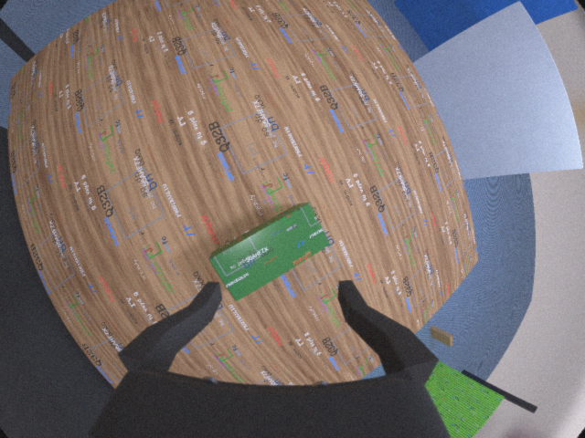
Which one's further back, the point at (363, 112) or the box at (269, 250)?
The point at (363, 112).
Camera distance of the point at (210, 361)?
About 26.4 cm.
